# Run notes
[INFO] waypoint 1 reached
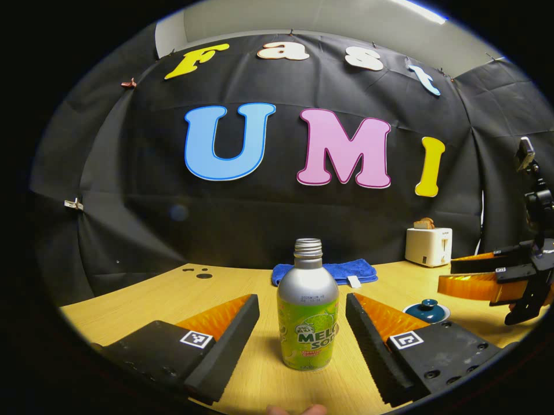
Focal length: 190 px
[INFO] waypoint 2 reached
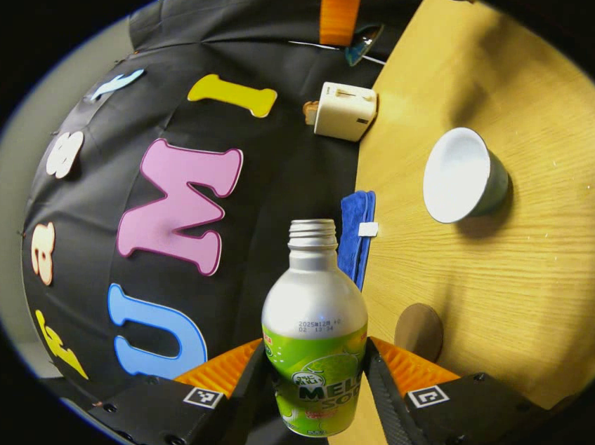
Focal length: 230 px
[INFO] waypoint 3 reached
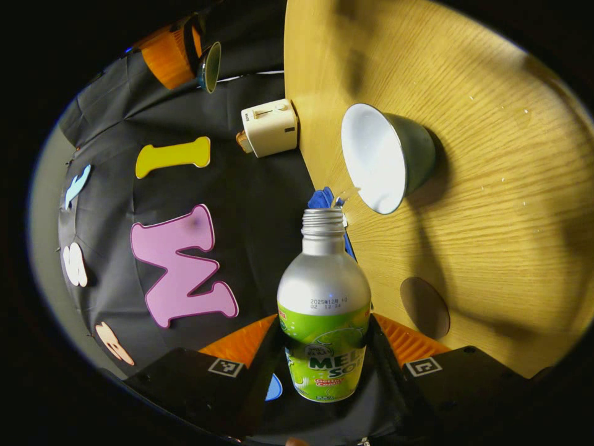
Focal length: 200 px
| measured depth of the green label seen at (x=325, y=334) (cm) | 9 |
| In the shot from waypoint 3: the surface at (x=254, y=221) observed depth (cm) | 50 |
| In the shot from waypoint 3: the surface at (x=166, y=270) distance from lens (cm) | 42 |
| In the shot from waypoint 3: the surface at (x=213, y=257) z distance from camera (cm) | 45 |
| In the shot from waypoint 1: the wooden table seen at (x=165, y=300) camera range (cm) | 31 |
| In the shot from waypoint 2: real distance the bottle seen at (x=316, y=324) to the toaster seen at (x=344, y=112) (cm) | 53 |
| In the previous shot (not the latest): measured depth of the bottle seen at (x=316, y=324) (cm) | 9 |
